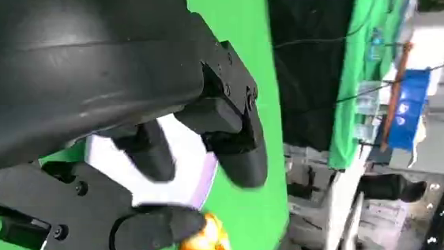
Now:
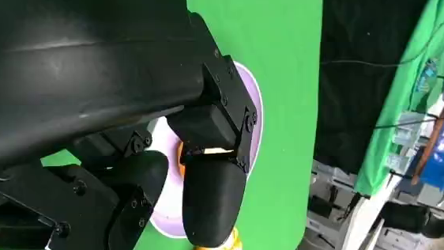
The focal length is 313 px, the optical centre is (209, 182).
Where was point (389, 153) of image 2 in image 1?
[355, 124]
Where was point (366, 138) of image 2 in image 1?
[330, 113]
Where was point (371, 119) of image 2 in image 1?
[332, 95]
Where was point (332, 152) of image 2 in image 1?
[301, 134]
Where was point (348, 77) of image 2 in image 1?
[302, 57]
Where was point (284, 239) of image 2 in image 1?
[269, 225]
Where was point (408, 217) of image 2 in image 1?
[384, 186]
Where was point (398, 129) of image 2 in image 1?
[359, 99]
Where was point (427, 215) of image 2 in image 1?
[401, 182]
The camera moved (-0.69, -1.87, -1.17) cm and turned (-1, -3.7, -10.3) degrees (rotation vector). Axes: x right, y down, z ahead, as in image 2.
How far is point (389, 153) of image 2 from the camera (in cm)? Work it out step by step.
Same point in image 1: (355, 124)
Lens distortion: small
Corrected for the turn = (355, 124) rotated by (1, 3.7, 10.3) degrees = (390, 146)
Shift in y = 146 - 153 = -7 px, too small to triangulate
Depth by eye ≈ 95.5 cm
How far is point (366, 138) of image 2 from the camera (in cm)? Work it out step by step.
Same point in image 1: (330, 113)
Lens distortion: small
Corrected for the turn = (330, 113) rotated by (1, 3.7, 10.3) degrees = (366, 131)
Shift in y = 131 - 138 = -7 px, too small to triangulate
Depth by eye ≈ 93.5 cm
